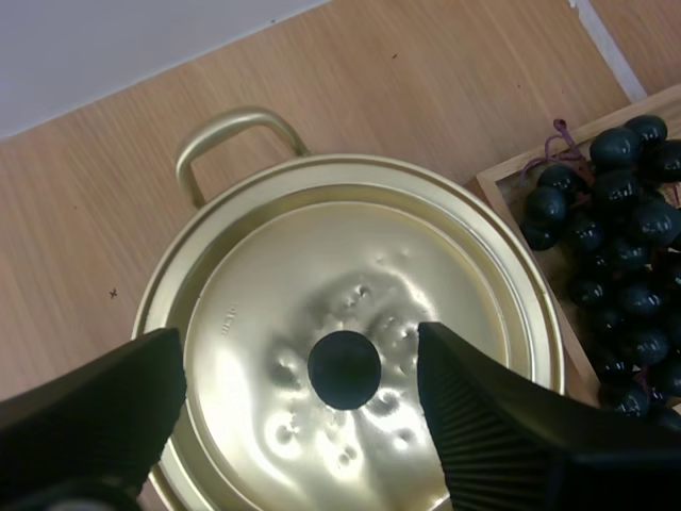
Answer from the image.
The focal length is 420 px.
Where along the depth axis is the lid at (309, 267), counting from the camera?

Its depth is about 6.5 in.

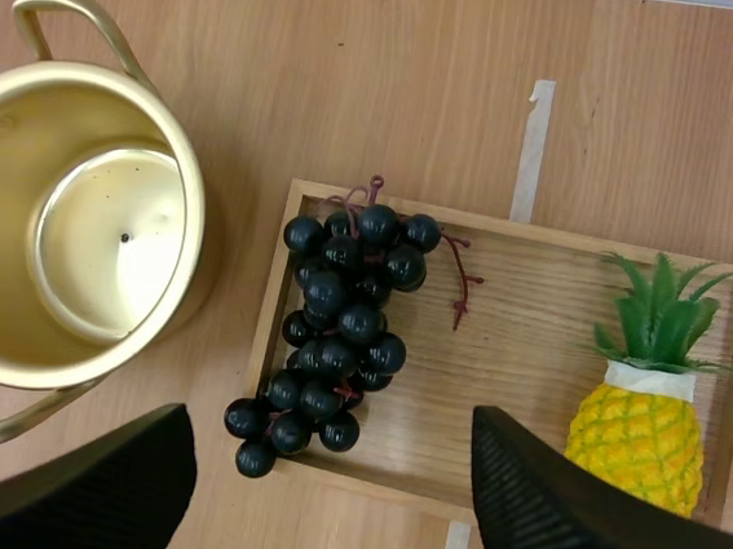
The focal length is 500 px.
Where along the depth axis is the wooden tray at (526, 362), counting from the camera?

Its depth is about 10.7 in.

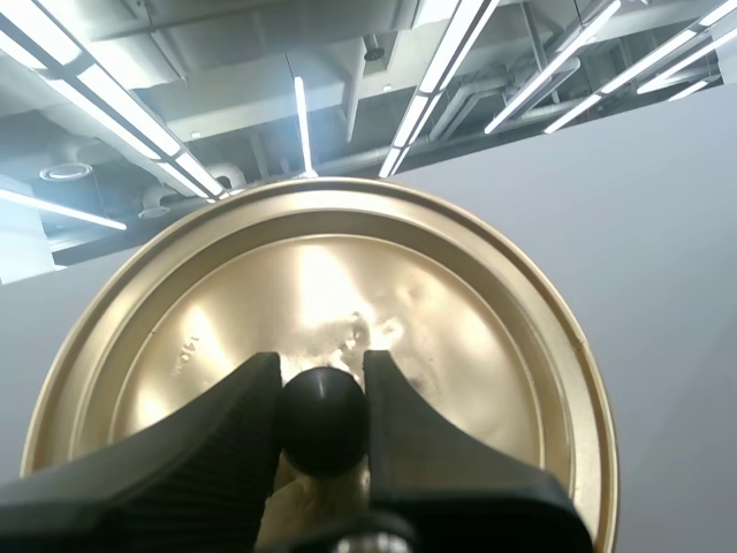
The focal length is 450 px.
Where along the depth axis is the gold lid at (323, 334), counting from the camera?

Its depth is about 6.0 in.

